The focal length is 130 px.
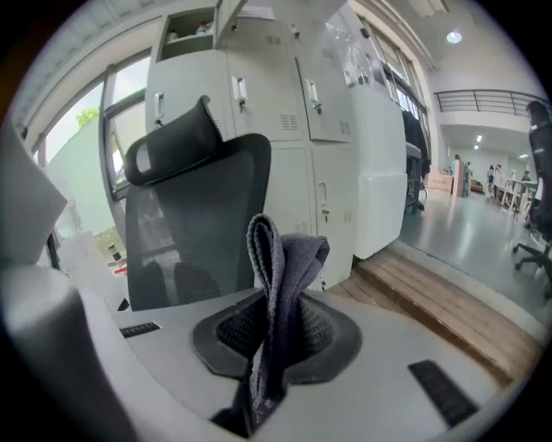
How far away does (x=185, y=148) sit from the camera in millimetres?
243

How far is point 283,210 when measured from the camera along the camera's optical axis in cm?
52.9

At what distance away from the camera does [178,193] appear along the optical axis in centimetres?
28.8

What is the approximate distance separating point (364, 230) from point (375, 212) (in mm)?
129

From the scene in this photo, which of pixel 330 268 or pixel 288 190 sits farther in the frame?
pixel 330 268

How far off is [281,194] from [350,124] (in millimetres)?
529

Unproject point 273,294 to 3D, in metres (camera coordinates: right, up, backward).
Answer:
(-0.004, -0.048, -0.082)

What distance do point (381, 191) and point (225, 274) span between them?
0.87 metres

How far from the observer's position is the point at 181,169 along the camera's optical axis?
272 mm

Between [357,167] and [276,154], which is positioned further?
[357,167]

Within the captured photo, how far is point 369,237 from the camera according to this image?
722 millimetres

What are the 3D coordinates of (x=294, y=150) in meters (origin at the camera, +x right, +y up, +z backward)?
(0.058, 0.287, -0.482)

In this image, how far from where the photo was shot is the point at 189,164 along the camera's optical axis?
266 mm

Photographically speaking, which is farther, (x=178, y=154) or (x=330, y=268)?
(x=330, y=268)

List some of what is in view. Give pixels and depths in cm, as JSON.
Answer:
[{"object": "cloth", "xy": [280, 259], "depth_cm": 8.9}]

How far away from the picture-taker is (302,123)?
46.1 centimetres

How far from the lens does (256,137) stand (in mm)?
241

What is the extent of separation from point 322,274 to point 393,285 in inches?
19.94
